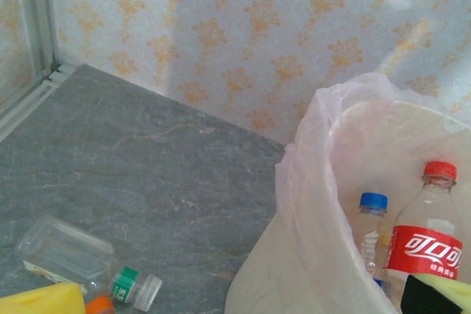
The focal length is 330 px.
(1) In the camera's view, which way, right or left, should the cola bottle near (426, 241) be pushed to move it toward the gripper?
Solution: left
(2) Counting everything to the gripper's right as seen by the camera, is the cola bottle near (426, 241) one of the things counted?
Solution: yes
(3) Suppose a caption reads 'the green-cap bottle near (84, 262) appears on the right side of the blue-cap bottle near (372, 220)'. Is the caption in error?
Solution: yes
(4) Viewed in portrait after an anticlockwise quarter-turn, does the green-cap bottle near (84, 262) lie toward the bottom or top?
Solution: bottom
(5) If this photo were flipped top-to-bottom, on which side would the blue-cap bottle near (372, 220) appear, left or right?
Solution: right
